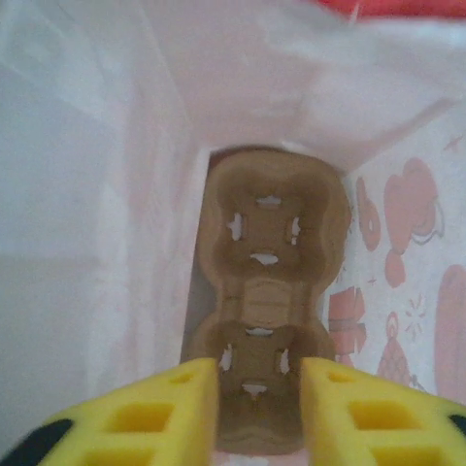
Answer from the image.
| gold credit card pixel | not found |
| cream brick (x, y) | not found |
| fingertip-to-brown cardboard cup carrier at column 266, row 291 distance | 17.9 cm |
